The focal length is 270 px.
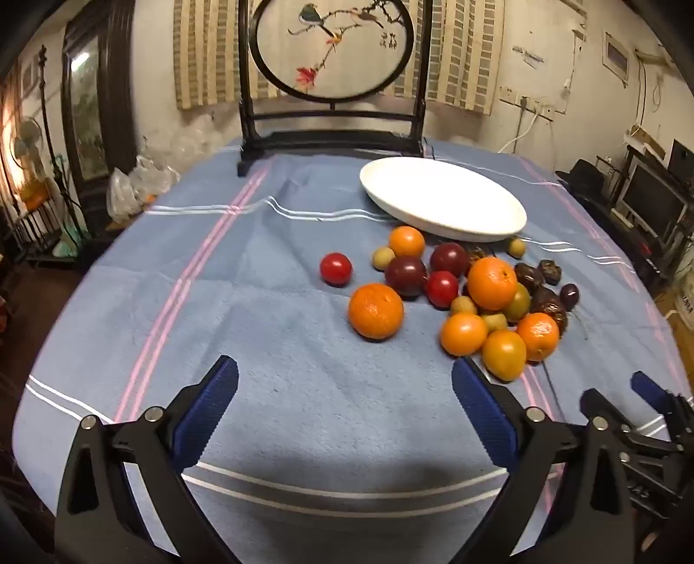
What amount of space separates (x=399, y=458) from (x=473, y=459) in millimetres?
53

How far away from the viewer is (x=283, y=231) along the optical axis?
301 millimetres

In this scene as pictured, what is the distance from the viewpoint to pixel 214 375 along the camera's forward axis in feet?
0.287

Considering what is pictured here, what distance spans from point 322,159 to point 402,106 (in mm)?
773

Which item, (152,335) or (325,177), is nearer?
(152,335)

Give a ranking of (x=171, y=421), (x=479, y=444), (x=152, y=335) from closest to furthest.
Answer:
1. (x=171, y=421)
2. (x=479, y=444)
3. (x=152, y=335)

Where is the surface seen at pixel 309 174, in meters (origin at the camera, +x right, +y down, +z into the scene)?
(-0.059, -0.192, 0.433)

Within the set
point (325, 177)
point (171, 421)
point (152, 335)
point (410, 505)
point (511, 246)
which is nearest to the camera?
point (171, 421)

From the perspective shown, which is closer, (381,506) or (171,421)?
(171,421)

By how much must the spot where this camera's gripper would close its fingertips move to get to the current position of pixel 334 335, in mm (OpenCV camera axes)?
(-7, 5, 79)

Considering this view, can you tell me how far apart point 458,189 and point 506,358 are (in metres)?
0.341

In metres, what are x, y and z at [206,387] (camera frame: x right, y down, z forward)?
(-0.048, 0.036, 0.079)

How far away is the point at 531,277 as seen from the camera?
24.1 cm

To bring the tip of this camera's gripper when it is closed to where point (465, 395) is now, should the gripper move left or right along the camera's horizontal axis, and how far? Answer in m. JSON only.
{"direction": "right", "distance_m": 0.050}

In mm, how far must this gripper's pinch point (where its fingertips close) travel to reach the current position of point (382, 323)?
68

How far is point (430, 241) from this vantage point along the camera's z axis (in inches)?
12.03

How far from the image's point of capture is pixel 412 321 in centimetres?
22.1

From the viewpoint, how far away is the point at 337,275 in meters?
0.239

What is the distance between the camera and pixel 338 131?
46.7cm

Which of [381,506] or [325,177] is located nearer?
[381,506]

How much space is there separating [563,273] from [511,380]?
8.56 inches

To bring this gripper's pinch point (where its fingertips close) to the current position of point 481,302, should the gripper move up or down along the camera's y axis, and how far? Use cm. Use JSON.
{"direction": "up", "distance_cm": 2.1}

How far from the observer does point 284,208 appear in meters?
0.343

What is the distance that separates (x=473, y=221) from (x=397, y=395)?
276mm

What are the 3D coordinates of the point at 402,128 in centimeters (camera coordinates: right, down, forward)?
(26.2, -70.2, 103.1)

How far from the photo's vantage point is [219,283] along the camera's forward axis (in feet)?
0.798

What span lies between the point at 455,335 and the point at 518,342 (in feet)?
0.177
